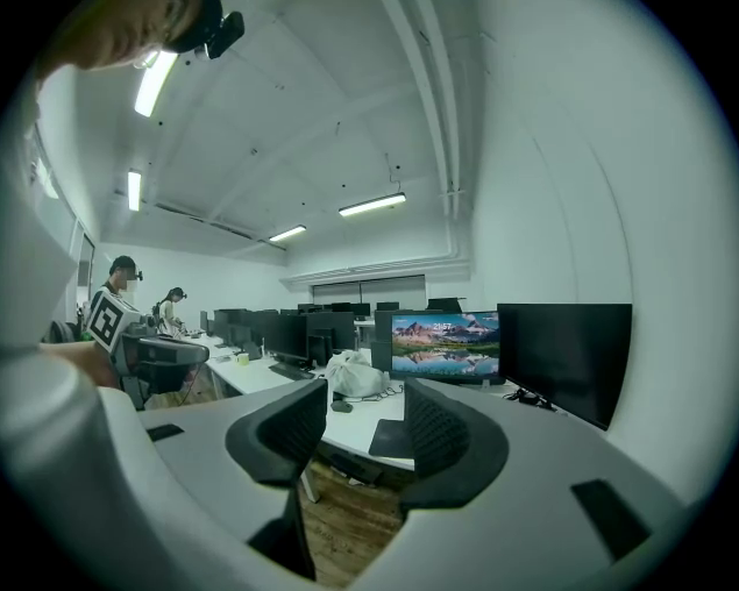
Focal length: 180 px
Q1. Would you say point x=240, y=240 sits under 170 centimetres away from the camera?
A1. no

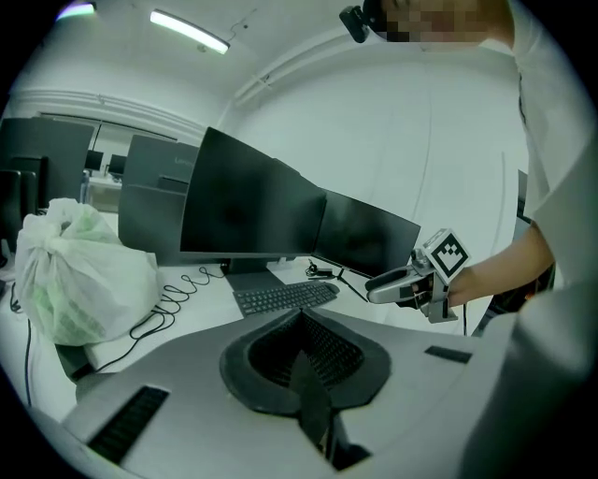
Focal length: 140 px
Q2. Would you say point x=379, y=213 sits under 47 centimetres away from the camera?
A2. no

